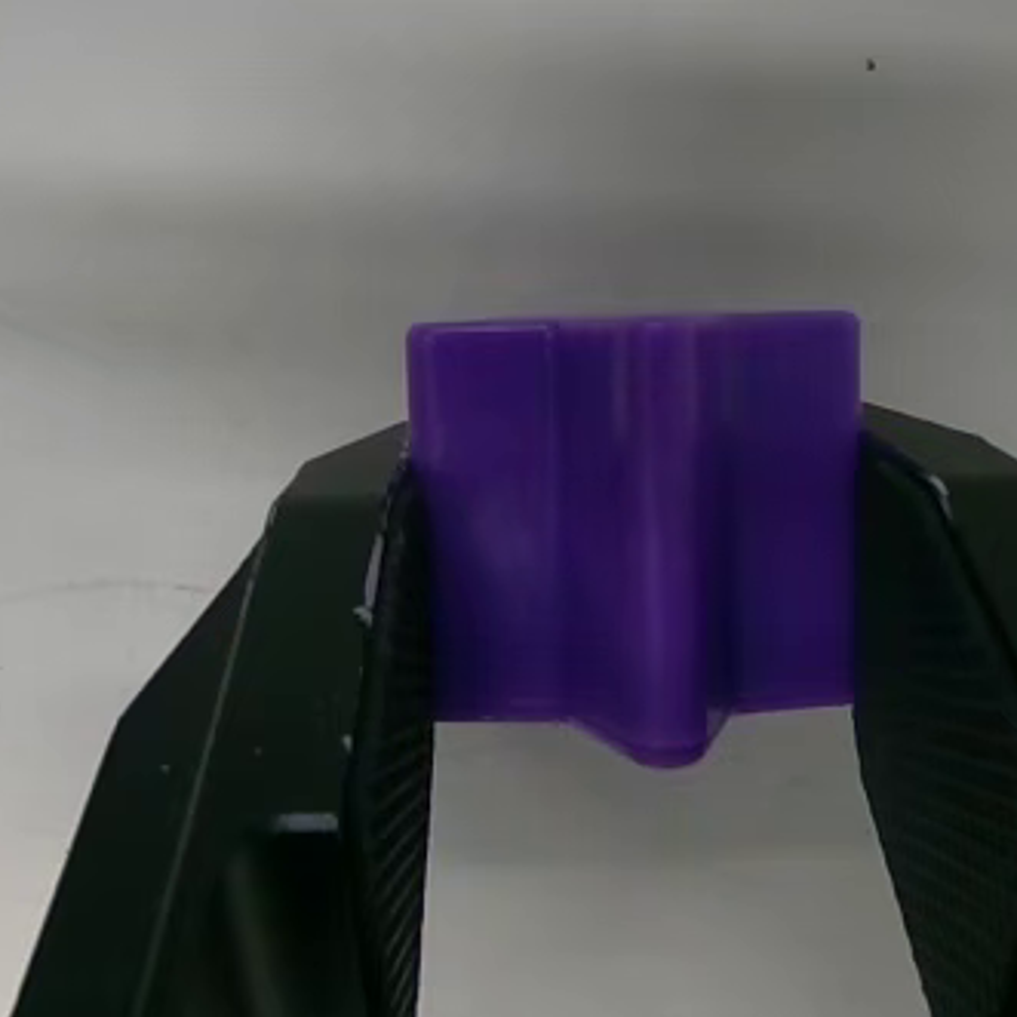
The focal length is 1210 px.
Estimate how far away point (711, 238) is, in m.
0.102
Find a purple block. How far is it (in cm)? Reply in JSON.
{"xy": [637, 480], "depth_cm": 8.0}
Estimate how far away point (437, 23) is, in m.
0.102
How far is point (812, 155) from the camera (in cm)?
10.2
